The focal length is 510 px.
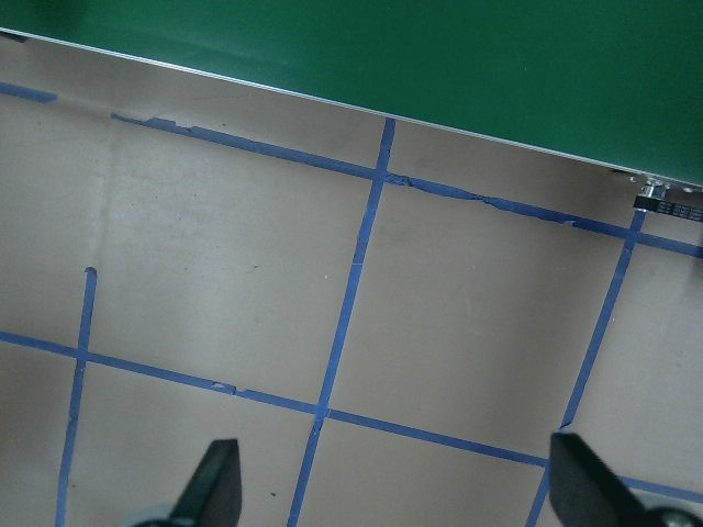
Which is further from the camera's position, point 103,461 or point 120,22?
point 103,461

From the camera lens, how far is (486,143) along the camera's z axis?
457 millimetres

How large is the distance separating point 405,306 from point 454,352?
0.217 feet

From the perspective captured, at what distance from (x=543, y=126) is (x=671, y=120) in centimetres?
9.5

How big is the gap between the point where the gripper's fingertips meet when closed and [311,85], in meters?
0.30

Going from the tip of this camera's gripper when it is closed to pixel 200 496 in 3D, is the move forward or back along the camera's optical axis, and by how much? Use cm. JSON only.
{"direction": "back", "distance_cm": 4.6}

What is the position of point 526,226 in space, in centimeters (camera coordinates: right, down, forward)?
(15.9, -3.4, 47.0)

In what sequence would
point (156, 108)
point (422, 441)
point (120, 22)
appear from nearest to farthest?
point (120, 22) < point (156, 108) < point (422, 441)

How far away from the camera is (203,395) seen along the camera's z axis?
514 mm

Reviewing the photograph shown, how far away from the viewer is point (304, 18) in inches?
14.75

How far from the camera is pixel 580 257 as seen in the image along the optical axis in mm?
474

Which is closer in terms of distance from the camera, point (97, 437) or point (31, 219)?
point (31, 219)

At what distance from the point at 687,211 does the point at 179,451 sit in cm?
52.2

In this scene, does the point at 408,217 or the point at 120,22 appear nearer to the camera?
the point at 120,22

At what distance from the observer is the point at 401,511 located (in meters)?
0.53

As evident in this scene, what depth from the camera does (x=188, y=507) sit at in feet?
0.36

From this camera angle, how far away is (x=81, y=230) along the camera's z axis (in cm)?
48.6

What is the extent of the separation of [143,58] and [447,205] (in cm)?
27.8

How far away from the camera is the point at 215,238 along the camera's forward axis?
483 mm

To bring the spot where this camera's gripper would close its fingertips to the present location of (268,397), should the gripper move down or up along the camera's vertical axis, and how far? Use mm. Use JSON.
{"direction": "down", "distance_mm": 77}

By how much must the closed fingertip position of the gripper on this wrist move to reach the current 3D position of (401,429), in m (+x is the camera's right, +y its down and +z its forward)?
(0.036, 0.110, 0.354)

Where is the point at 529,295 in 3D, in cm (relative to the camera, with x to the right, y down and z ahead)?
(16.6, 3.1, 48.3)

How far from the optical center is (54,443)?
531 millimetres

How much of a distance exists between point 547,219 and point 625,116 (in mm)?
114

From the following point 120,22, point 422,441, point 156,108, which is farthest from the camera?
point 422,441

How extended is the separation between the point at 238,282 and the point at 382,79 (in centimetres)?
23.2

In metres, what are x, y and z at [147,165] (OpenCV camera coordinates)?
(-0.190, -0.091, 0.472)
